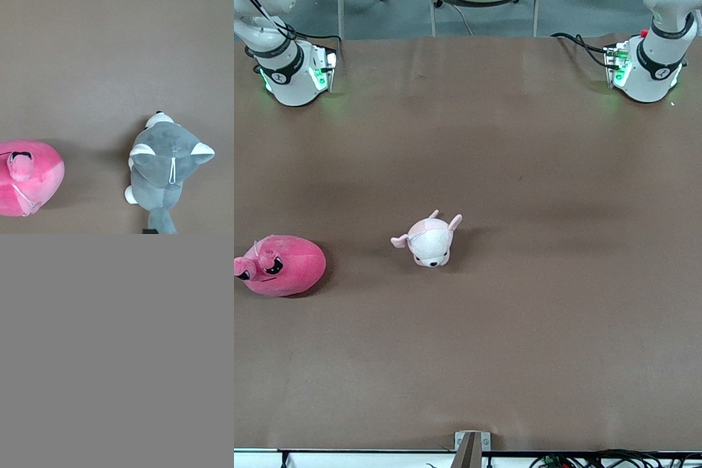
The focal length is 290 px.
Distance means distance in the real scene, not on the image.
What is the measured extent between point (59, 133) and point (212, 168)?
1.125 ft

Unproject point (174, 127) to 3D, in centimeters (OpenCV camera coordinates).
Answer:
(9.8, 1.9, 51.0)

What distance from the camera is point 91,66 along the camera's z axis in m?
0.62

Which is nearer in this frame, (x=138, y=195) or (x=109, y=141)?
(x=138, y=195)

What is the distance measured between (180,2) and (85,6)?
0.20 meters

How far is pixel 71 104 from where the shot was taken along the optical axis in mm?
617

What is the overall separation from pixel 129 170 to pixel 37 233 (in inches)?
9.78

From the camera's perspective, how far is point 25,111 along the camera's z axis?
605 millimetres

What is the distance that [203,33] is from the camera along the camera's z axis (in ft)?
2.15

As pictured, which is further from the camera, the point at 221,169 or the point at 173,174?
the point at 221,169

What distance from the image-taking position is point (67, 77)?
61.8cm

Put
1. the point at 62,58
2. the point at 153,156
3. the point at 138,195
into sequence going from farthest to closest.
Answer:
1. the point at 62,58
2. the point at 138,195
3. the point at 153,156

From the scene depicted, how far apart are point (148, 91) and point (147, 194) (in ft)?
0.72

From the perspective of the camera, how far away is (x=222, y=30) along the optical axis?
660mm

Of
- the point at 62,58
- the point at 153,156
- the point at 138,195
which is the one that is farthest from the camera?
the point at 62,58

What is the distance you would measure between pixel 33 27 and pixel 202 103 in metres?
0.40

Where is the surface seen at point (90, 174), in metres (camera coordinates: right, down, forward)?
(-0.060, 0.125, 0.619)

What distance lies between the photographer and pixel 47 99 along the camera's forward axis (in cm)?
61.1

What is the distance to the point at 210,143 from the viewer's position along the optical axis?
652mm

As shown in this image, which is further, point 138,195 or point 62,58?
point 62,58

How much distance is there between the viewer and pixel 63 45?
2.028 feet

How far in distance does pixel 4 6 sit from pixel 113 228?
54.5cm

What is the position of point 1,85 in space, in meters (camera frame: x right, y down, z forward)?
(-0.253, -0.069, 0.599)
